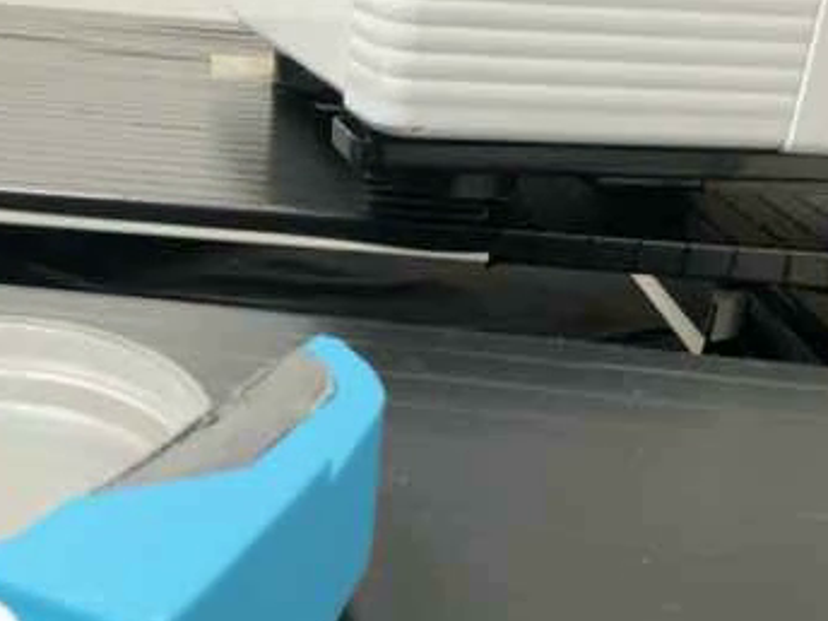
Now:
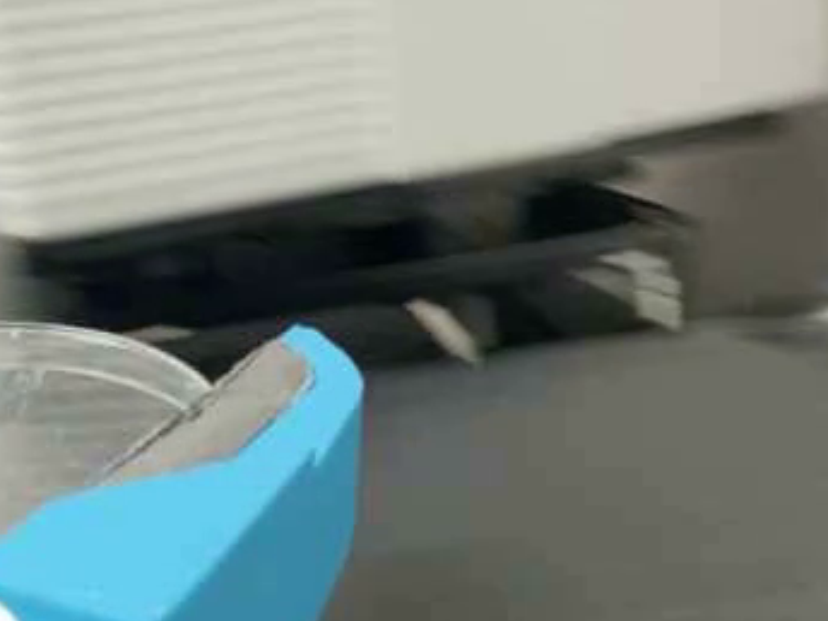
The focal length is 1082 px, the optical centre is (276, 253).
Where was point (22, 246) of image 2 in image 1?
[372, 138]
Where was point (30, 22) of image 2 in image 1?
out of view
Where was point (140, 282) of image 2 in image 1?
[444, 198]
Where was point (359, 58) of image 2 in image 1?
[795, 7]
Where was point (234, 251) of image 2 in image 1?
[544, 187]
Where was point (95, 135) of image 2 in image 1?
[490, 34]
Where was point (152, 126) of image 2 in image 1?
[552, 36]
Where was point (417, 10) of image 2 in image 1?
out of view
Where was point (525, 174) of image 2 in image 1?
out of view
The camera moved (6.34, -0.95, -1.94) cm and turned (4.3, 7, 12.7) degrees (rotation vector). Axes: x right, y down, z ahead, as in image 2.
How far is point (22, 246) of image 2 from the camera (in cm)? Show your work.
Match in image 1: (372, 138)
Lens distortion: small
With the camera's turn undone = (372, 138) rotated by (-4.3, -7, -12.7) degrees = (222, 216)
Parallax in x = 222 - 22 = 200 px
Pixels from centre = 222 - 276 = -54 px
Depth = (focal length * move right - pixels from centre * move ahead) / parallax = (1082 * 6.34 - (-54) * (-1.94)) / 200 = (6859.88 - 104.76) / 200 = 6755.12 / 200 = 33.8 cm
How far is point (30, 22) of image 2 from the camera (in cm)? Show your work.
Match in image 1: out of view, so can't triangulate
Depth ~ 30.7 cm
